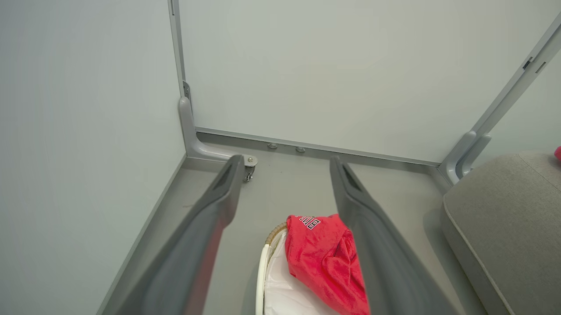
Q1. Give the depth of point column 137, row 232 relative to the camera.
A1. about 0.423 metres

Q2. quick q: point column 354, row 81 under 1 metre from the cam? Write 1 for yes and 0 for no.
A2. 1

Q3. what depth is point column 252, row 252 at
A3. about 0.527 metres

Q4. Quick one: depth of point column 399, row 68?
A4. about 0.606 metres

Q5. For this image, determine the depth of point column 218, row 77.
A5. about 0.626 metres

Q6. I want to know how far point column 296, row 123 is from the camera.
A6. about 0.725 metres

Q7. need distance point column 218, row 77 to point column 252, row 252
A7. about 0.496 metres

